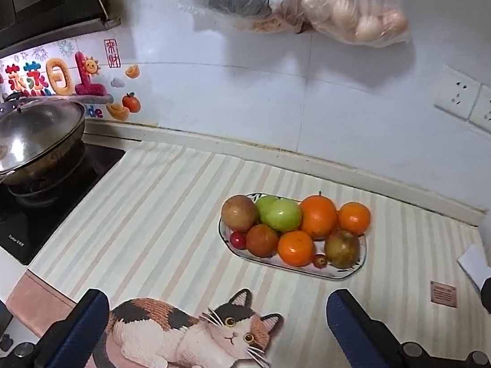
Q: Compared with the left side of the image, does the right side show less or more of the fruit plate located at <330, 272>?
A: More.
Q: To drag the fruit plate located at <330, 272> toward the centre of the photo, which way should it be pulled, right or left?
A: Left.
